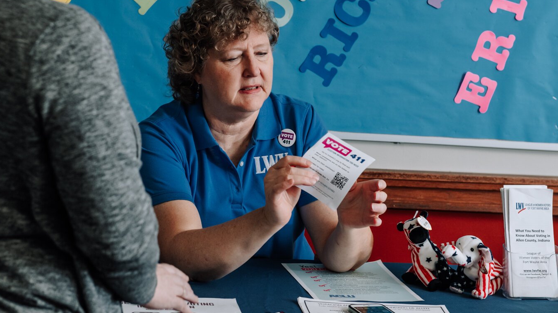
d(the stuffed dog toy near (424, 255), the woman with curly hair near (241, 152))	0.40 m
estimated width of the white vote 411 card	0.11 m
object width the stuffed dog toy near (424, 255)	0.08 m
